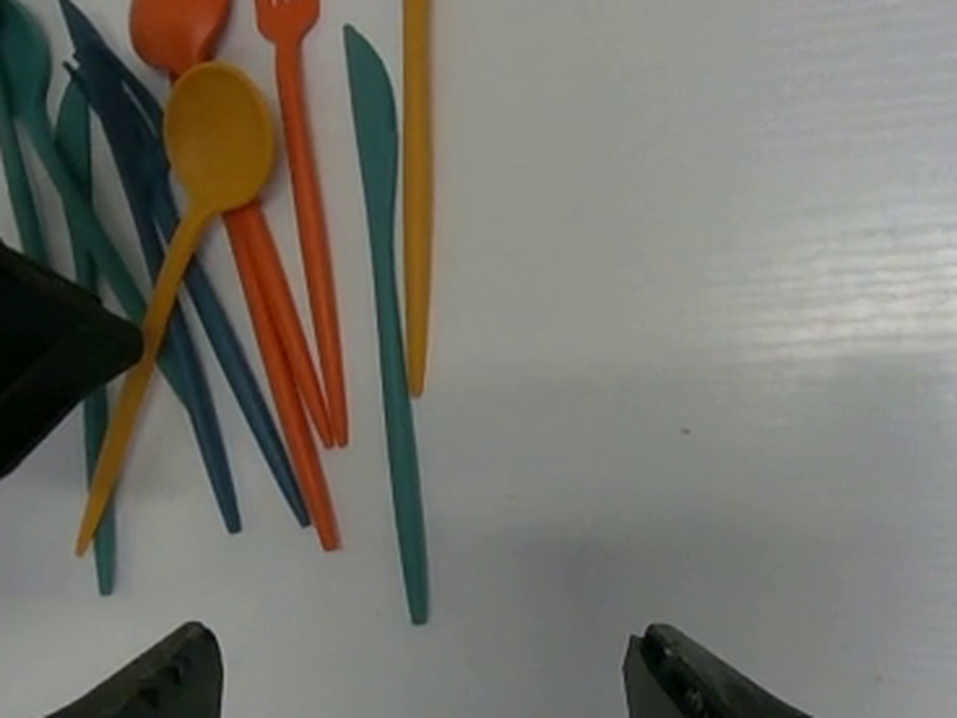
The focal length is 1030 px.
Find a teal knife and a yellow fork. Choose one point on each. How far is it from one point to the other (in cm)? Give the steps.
Teal knife: at (386, 321), depth ≈ 31.9 cm
Yellow fork: at (419, 113), depth ≈ 30.7 cm
Offset in the image plane ≈ 6.2 cm
Depth offset = 31.9 - 30.7 = 1.2 cm
Straight-line distance = sqrt(offset in the image plane^2 + depth offset^2) = sqrt(6.2^2 + 1.2^2) = 6.3 cm
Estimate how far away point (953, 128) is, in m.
0.255
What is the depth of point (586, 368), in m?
0.298
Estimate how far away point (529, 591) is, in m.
0.313
